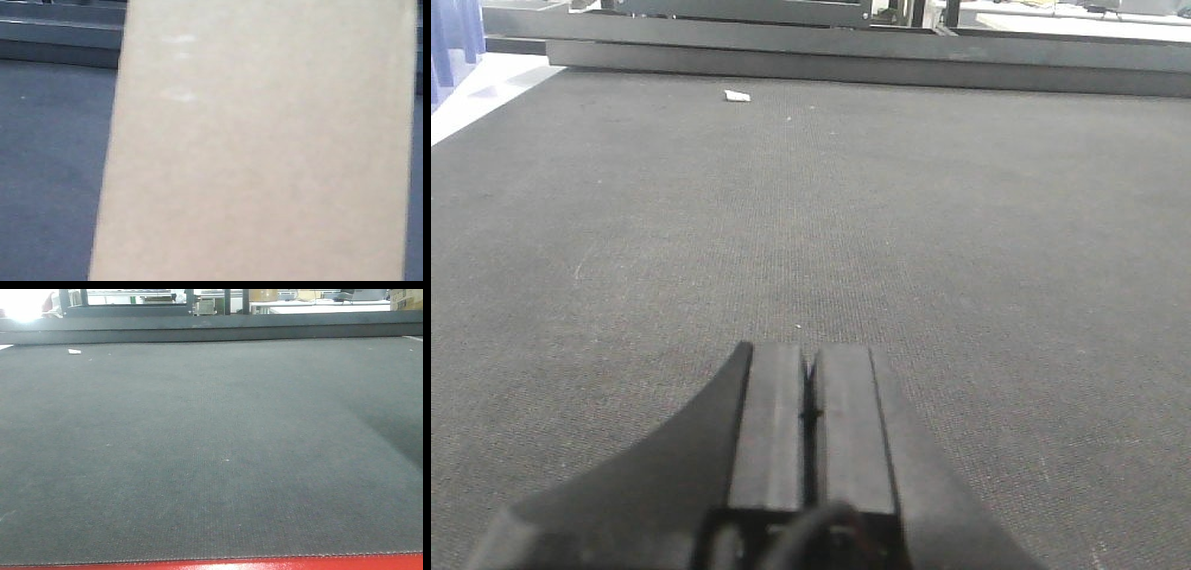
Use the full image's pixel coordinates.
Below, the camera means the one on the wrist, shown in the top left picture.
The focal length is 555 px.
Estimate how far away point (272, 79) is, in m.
0.085
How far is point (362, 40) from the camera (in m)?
0.086
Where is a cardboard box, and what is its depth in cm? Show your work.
Pixel: (250, 233)
Edges: (99, 213), (406, 232)
Size in pixels = sqrt((406 - 99)^2 + (232 - 213)^2) = 308 px
True size: about 4.6 cm
Distance from the camera = focal length * true size / size in pixels = 555 * 4.6 / 308 = 8.3 cm
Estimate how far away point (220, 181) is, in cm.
8.3
